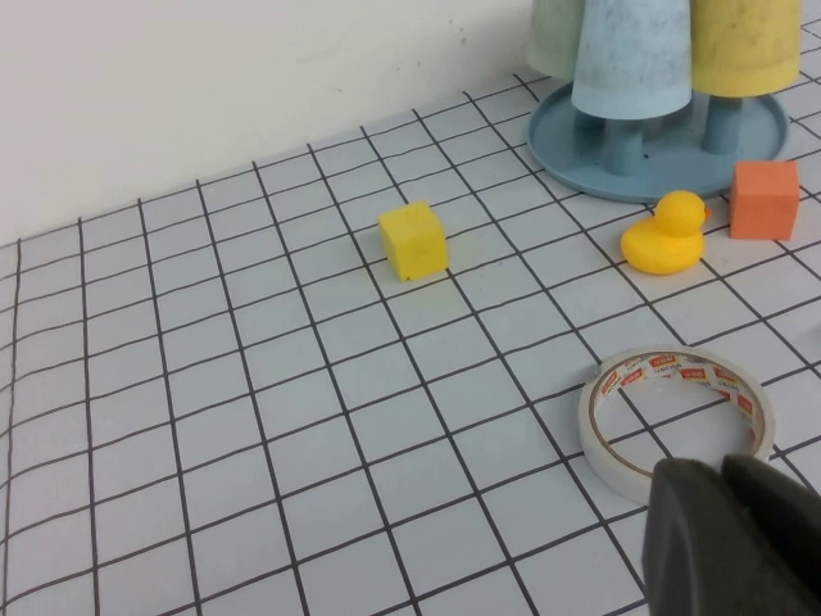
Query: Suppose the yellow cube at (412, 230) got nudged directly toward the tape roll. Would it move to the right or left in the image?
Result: right
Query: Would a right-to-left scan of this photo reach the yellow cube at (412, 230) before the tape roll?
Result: no
